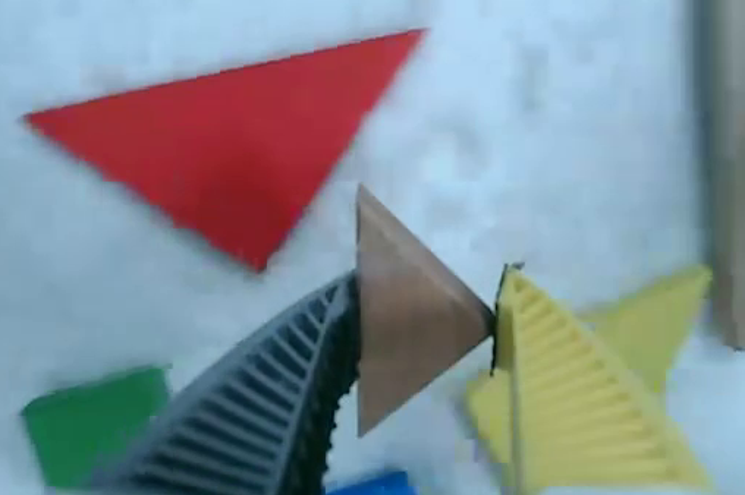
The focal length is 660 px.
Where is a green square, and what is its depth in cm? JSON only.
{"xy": [82, 423], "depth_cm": 17.7}
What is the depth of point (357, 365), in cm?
11.8
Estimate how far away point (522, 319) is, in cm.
11.4
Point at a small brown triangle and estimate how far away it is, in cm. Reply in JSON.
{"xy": [426, 319], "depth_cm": 11.8}
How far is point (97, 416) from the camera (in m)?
0.176
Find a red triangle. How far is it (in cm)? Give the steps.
Position in the image: (233, 148)
Opposite edges: (224, 72), (265, 262)
Span in the image = sqrt((265 - 224)**2 + (262 - 72)**2) = 194 px
Physical span ~ 5.0 cm
Distance from the camera = focal length * physical span / span in the image = 660 * 5.0 / 194 = 17.0 cm
